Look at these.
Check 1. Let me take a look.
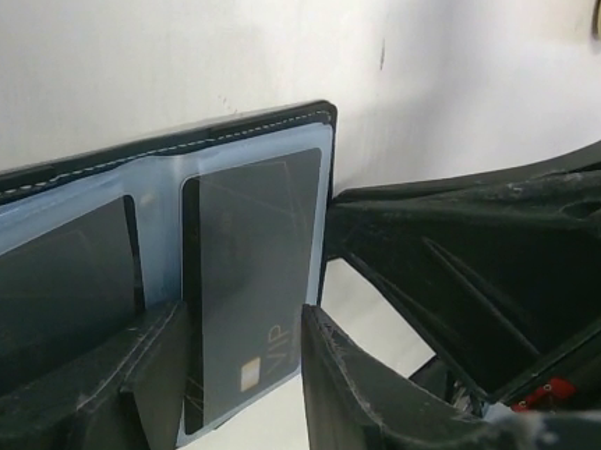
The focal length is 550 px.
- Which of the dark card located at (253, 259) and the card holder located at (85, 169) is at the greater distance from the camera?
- I'd go with the dark card.
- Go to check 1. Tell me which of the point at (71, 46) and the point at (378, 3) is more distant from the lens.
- The point at (378, 3) is farther.
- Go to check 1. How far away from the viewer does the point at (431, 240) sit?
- That's 0.175 m.
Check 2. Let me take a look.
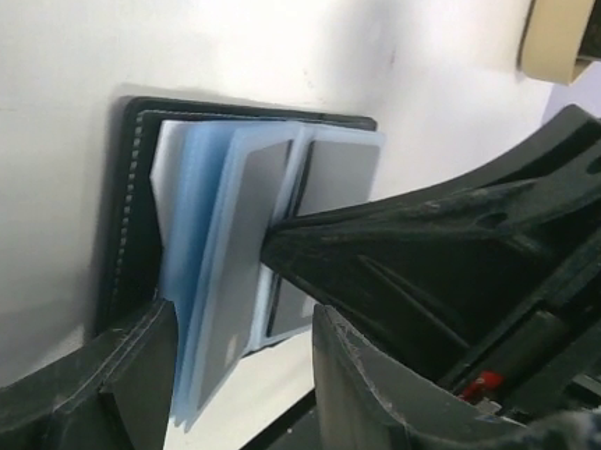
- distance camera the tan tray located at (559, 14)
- I'd estimate 0.457 m.
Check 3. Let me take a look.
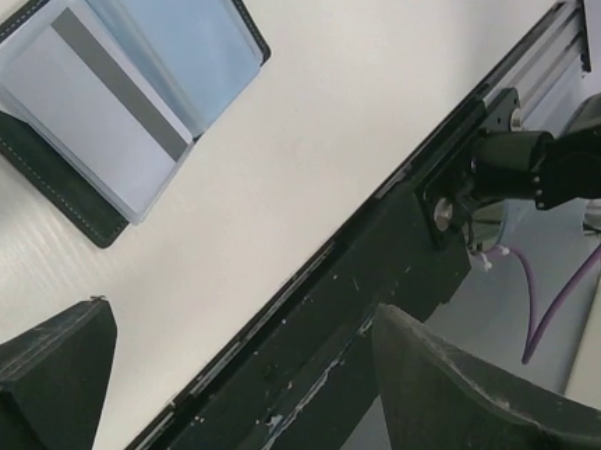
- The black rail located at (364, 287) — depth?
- Close to 0.426 m.
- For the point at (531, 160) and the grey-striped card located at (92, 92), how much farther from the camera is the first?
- That's about 0.231 m.
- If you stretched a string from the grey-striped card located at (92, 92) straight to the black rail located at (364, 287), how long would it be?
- My estimate is 0.257 m.
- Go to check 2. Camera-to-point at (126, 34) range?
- It's 0.128 m away.
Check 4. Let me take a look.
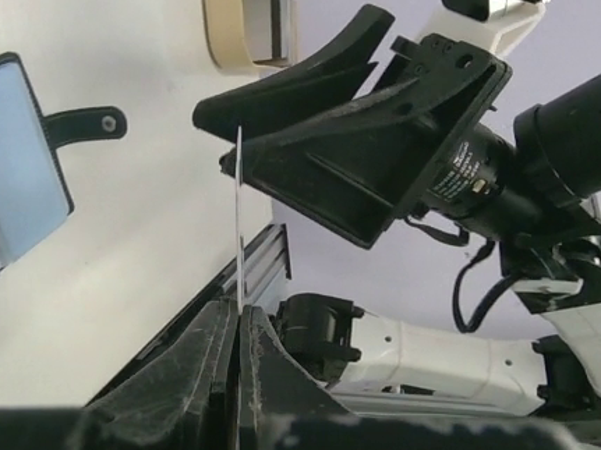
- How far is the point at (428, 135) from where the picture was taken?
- Roughly 0.251 m.
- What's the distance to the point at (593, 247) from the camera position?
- Roughly 0.363 m.
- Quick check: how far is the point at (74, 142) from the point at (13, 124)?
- 0.053 m
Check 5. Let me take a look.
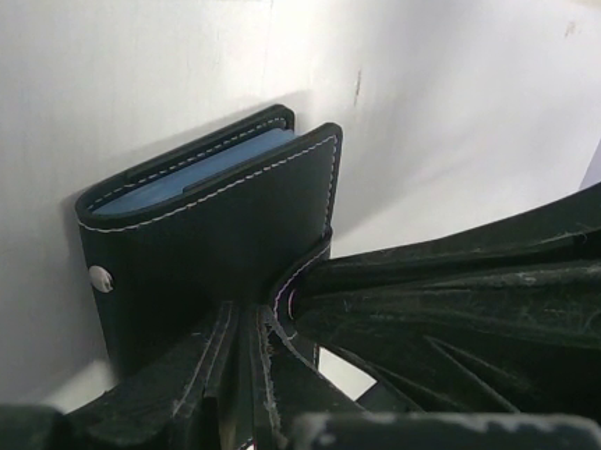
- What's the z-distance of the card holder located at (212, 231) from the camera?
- Around 0.132 m.
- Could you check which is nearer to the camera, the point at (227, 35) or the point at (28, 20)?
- The point at (28, 20), by the look of it.
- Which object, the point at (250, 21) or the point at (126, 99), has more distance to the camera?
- the point at (250, 21)
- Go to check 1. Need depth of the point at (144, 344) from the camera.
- It's roughly 0.104 m from the lens.
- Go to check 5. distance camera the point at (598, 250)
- It's 0.144 m away.
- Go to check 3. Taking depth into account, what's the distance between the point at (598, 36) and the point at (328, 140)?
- Close to 0.502 m.
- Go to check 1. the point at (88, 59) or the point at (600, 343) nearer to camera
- Pretty sure it's the point at (88, 59).
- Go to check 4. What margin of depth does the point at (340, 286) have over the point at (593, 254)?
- It's 0.520 m farther away.
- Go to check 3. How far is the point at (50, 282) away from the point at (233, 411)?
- About 0.150 m.
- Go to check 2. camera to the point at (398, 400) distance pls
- Approximately 0.081 m.
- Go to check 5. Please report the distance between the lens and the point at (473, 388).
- I'd say 0.152 m.
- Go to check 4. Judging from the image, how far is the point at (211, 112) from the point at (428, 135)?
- It's about 0.108 m.
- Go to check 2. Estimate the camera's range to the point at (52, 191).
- 0.123 m.
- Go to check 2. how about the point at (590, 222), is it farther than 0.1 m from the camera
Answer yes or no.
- Yes
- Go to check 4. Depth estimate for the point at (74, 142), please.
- 0.346 m or so.
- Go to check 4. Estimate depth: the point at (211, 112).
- I'd estimate 0.279 m.
